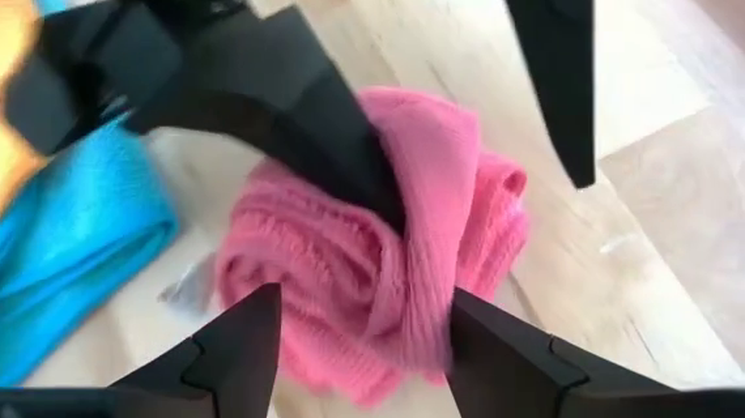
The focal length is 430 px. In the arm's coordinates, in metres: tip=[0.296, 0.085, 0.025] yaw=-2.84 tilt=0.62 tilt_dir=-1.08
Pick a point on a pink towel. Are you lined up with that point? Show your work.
Pink towel: at (412, 251)
Where the gripper would land, going straight down: (363, 298)
Error right in the image ≈ 0.013 m
Error up in the image ≈ 0.011 m
Image right, in the arm's axes = (cos(yaw), sin(yaw)) = (cos(-2.84), sin(-2.84)) = (-0.955, -0.297)
Image up, in the arm's axes = (-sin(yaw), cos(yaw)) = (0.297, -0.955)
Move = error right · image right + error up · image up = 0.013 · (-0.955, -0.297) + 0.011 · (0.297, -0.955) = (-0.009, -0.014) m
New position = tip + move = (0.296, 0.085) + (-0.009, -0.014) = (0.287, 0.071) m
Distance to move = √((-0.009)² + (-0.014)²) = 0.017 m
Lined up (within 0.02 m)? 0.017 < 0.02, so yes
